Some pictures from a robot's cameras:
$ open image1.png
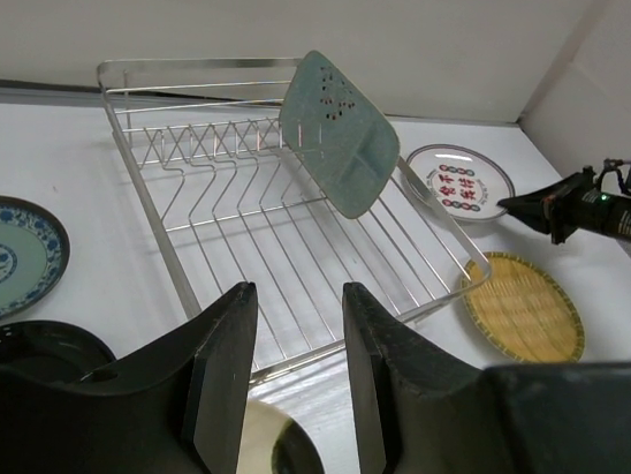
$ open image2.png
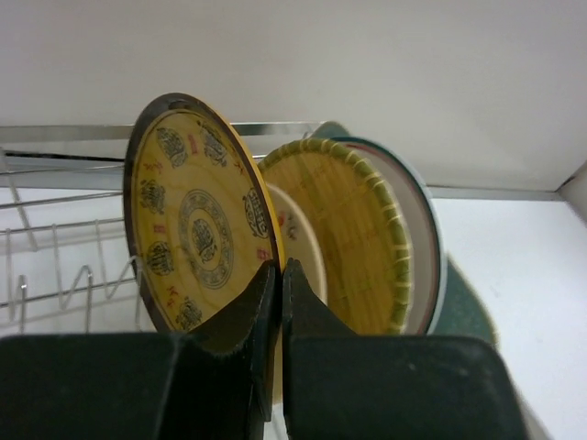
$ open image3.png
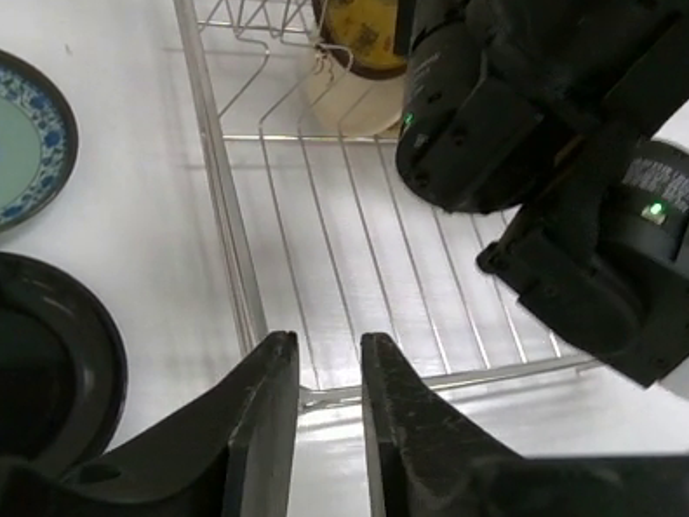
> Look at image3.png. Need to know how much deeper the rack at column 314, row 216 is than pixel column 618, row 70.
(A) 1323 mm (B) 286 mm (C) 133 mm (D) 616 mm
B
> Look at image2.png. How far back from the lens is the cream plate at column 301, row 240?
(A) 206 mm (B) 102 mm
A
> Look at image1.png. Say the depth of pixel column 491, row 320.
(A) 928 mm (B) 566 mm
B
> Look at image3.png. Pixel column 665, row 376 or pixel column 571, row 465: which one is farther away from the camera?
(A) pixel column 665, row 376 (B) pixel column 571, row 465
A
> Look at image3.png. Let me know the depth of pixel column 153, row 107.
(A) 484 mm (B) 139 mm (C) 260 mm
A
